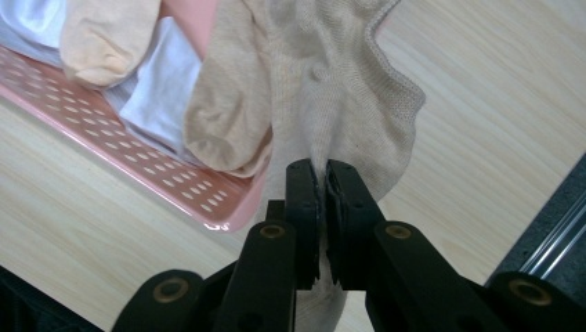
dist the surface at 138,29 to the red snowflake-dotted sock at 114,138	Not found.
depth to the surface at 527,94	275 millimetres.
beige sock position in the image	332,89
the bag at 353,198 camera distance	No bag in this image.
